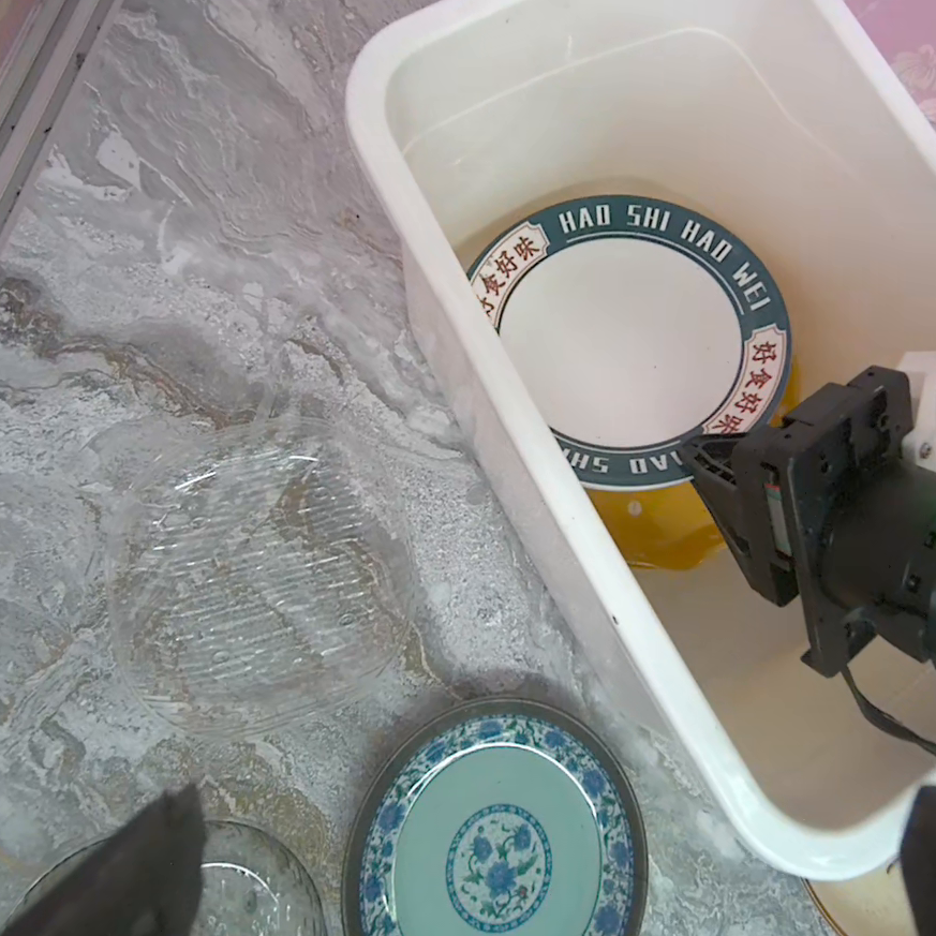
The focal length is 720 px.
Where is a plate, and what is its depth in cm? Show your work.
Position in the image: (492, 890)
Edges: (344, 882), (644, 882)
Apparent size = 644 − 344 = 300 px
Physical size ≈ 15.0 cm
Distance = focal length × physical size / apparent size = 720 × 15.0 / 300 = 36.0 cm
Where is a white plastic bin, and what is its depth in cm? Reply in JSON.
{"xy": [671, 63], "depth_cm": 37.9}
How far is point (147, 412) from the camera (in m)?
0.39
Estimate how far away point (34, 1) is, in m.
0.48
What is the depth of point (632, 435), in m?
0.40
